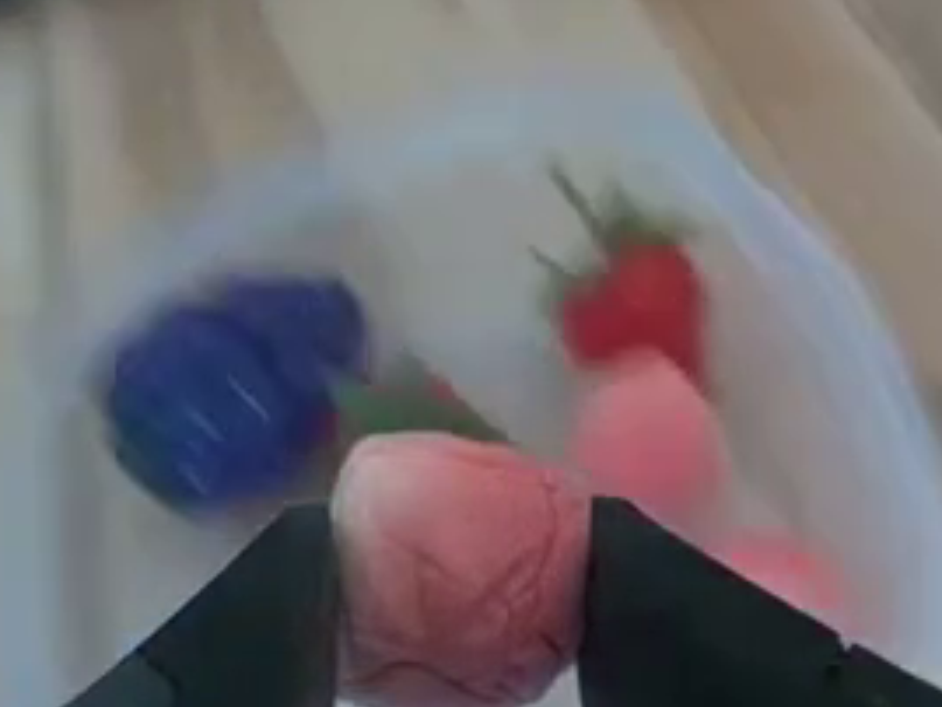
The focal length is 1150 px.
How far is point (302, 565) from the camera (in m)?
0.09
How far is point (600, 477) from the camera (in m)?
0.22
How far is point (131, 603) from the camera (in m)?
0.26
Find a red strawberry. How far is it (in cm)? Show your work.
Pixel: (632, 302)
Edge pixels: (550, 268), (703, 287)
Span in the image = sqrt((703 - 550)^2 + (287 - 268)^2) = 154 px
Actual span ≈ 3.0 cm
Depth = focal length * actual span / span in the image = 1150 * 3.0 / 154 = 22.4 cm
